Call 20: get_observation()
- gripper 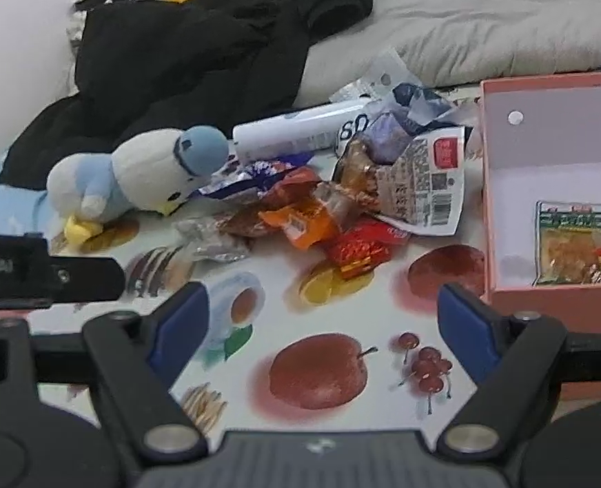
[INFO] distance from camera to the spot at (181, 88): 82.3 cm
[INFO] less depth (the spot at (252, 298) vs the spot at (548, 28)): the spot at (252, 298)
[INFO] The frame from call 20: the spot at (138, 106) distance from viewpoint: 82.6 cm
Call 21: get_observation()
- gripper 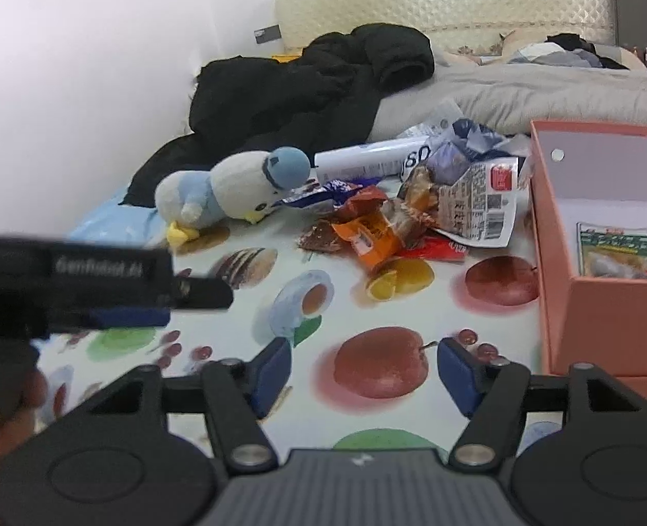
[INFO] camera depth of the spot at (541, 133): 41.7 cm
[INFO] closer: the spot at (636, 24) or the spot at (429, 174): the spot at (429, 174)
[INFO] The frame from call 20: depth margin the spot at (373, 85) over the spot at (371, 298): 27.4 cm
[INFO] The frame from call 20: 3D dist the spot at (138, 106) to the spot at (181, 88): 8.2 cm
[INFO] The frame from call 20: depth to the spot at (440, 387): 37.8 cm
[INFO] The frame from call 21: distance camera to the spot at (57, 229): 112.7 cm
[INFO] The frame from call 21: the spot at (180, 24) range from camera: 166.6 cm
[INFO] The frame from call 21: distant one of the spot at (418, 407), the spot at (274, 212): the spot at (274, 212)
